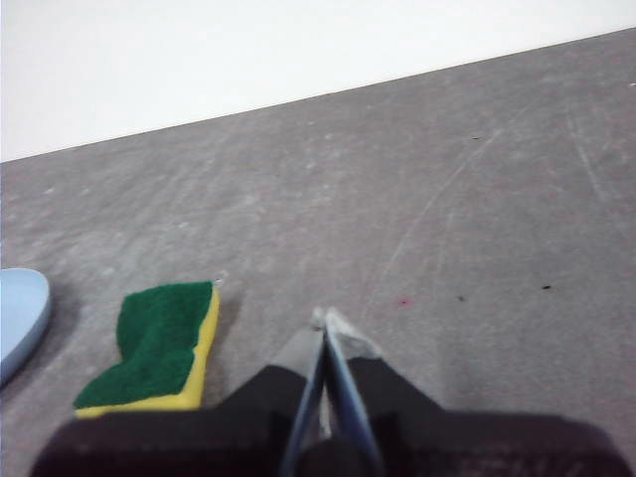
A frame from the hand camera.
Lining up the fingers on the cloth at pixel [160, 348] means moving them 10 centimeters to the left and 9 centimeters down.
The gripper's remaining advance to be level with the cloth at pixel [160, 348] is 12 centimeters.
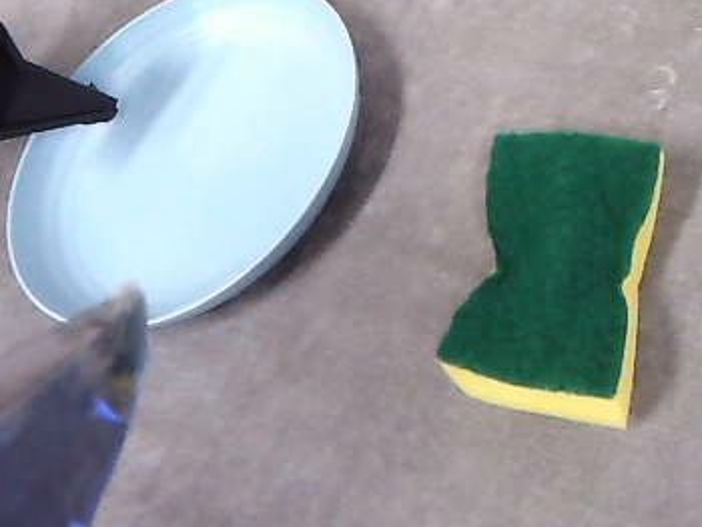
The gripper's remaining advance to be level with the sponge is 17 centimeters.
